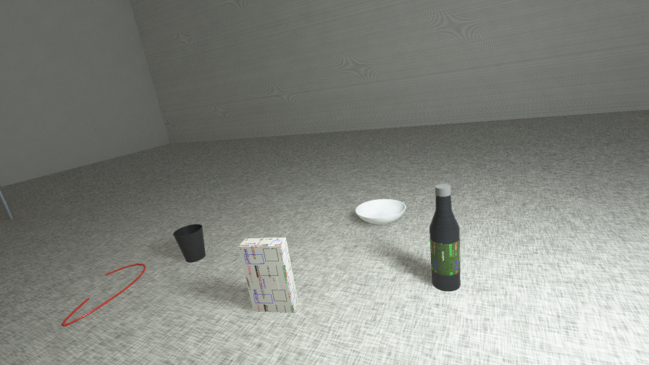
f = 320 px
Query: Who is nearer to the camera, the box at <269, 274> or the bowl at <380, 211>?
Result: The box.
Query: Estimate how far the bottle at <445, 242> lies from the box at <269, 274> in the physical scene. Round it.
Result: 15 in.
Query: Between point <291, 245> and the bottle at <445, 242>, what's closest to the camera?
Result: The bottle at <445, 242>.
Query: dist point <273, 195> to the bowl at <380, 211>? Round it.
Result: 23 in.
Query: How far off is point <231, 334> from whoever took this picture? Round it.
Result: 26 in.
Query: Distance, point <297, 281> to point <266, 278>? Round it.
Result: 6 in.
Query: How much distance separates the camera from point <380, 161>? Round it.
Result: 72 in.
